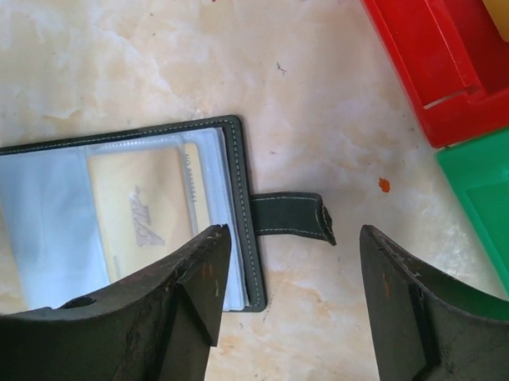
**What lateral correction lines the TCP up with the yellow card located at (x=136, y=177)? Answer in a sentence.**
Measured left/right from the fingertips, the yellow card located at (x=136, y=177) sits 3.2 inches left.

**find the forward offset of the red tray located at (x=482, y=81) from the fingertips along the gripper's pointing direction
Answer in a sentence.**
The red tray located at (x=482, y=81) lies ahead of the gripper tips, along the gripper axis, by 0.7 inches.

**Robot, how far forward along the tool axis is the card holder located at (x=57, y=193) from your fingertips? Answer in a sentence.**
The card holder located at (x=57, y=193) lies ahead of the gripper tips, along the gripper axis, by 1.7 inches.

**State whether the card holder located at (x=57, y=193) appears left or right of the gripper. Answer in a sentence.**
From the hand's current position, the card holder located at (x=57, y=193) is to the left.

